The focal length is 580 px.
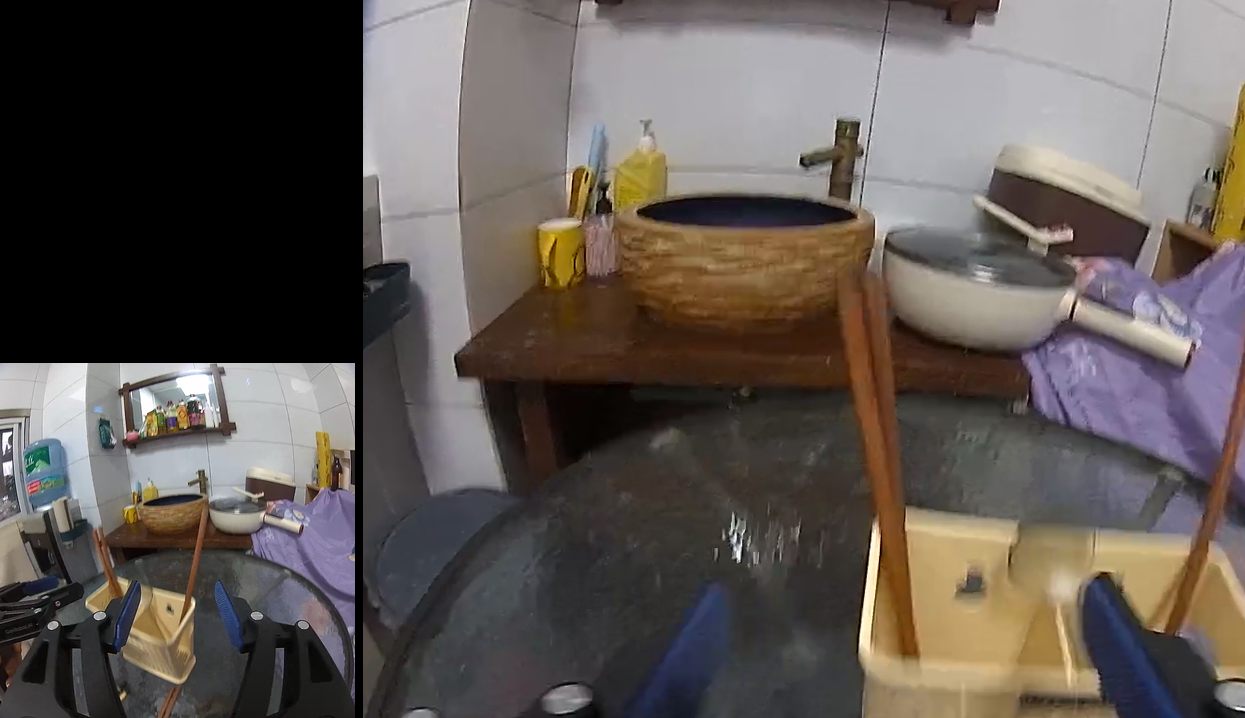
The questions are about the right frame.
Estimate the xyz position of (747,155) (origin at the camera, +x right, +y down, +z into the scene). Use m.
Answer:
(-0.120, -0.390, 1.059)

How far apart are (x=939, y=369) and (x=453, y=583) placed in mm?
596

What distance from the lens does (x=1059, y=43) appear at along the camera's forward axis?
95.9cm

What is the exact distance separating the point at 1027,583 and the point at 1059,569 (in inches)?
0.51

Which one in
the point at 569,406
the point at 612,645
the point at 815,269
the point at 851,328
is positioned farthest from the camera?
the point at 569,406

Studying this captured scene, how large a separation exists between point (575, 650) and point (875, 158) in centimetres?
98.5

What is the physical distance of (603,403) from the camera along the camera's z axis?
38.56 inches

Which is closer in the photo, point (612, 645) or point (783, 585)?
point (612, 645)

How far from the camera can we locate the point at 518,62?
75.6 cm

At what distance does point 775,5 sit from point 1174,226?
38.12 inches

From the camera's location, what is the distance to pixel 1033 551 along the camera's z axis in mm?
182

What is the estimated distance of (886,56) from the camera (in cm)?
98.5

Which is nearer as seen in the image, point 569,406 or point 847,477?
point 847,477

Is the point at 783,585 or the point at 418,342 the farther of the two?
the point at 418,342

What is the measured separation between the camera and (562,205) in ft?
3.461

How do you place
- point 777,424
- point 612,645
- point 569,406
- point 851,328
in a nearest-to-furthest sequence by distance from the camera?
point 851,328 → point 612,645 → point 777,424 → point 569,406

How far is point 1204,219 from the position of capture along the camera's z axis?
102.1 cm

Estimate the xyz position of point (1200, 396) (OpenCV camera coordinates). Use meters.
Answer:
(0.522, 0.038, 0.632)

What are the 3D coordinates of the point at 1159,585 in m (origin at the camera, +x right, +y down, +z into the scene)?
(0.144, 0.091, 0.189)

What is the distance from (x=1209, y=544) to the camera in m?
0.179

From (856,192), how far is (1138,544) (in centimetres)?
98.8

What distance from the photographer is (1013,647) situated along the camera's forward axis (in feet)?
0.700

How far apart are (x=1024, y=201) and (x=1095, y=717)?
0.890 meters
